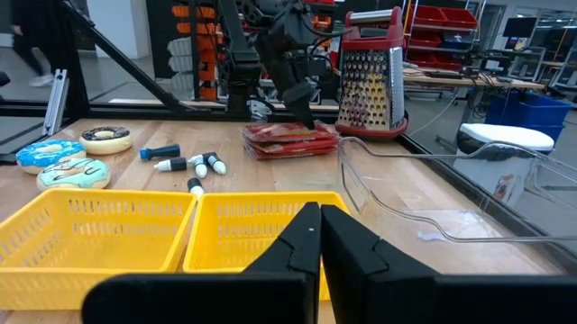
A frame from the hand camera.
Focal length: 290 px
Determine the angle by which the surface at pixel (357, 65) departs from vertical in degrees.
2

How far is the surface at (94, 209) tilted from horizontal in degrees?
80

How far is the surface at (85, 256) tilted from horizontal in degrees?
1

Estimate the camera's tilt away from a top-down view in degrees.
63

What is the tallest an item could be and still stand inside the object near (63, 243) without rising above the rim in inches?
2.1

